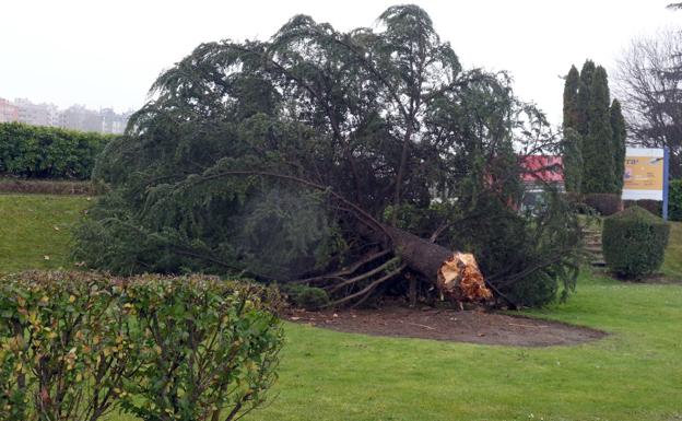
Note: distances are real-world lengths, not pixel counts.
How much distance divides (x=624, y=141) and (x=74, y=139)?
21.1 meters

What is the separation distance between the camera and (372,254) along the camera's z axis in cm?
1291

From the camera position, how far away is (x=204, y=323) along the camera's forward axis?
422cm

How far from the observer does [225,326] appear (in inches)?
169

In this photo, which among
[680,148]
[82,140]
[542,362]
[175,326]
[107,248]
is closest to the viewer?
[175,326]

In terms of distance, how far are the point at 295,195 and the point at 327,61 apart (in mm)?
2367

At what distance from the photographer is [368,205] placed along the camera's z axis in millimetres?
13578

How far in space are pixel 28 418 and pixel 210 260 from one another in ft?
26.4

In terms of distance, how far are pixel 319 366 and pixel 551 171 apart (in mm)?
7014

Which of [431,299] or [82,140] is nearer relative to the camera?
[431,299]

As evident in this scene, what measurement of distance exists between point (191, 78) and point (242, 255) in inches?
132

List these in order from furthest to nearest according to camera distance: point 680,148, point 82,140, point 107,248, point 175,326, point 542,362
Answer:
point 680,148, point 82,140, point 107,248, point 542,362, point 175,326

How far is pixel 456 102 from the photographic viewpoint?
12.9 meters

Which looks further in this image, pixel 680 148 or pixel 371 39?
pixel 680 148

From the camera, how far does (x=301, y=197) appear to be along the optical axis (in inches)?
460

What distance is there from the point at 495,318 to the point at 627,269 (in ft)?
33.4

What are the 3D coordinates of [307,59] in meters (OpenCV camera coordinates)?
(-0.53, -2.42, 12.73)

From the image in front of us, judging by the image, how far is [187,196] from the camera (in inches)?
464

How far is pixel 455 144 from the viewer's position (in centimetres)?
1345

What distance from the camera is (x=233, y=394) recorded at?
5.21 meters

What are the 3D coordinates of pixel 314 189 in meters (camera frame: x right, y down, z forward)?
(-0.41, -0.31, 12.01)

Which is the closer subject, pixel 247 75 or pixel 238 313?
pixel 238 313

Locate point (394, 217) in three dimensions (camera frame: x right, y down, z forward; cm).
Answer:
(87, 11, 1297)
